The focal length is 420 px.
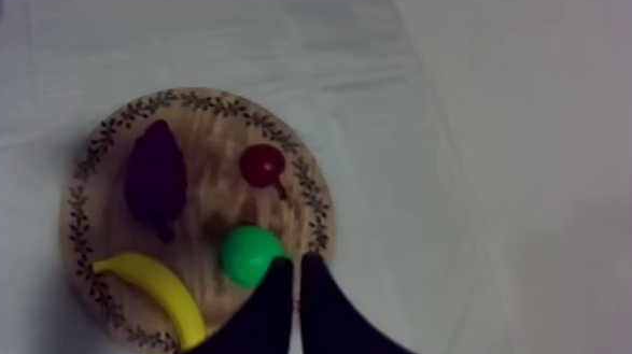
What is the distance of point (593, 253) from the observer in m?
0.48

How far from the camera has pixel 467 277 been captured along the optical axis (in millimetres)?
575

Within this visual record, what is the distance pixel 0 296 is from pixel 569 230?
27.74 inches

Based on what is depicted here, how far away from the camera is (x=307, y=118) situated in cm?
51.6

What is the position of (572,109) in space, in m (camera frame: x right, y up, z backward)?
(0.344, 0.090, -0.482)

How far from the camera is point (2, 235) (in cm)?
33.8

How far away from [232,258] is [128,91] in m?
0.22

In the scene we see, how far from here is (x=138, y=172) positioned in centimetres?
37.5

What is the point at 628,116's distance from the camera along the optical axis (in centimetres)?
42.0

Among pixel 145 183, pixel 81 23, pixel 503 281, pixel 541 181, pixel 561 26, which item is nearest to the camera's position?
pixel 145 183

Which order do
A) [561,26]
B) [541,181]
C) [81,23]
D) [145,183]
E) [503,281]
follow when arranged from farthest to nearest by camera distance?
[503,281], [541,181], [561,26], [81,23], [145,183]

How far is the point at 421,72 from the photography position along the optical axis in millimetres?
616

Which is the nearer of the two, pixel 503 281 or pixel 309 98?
pixel 309 98

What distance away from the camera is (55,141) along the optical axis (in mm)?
381

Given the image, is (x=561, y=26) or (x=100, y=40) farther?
(x=561, y=26)

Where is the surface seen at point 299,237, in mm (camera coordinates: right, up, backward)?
(-18, -68, -473)

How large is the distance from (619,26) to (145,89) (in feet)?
1.91

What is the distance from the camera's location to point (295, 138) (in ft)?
1.62

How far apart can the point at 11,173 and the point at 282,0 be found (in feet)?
1.34

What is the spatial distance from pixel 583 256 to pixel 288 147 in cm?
43.7

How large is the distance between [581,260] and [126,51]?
2.159ft

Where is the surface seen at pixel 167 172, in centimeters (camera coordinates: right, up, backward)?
(-14.2, 0.4, -38.5)
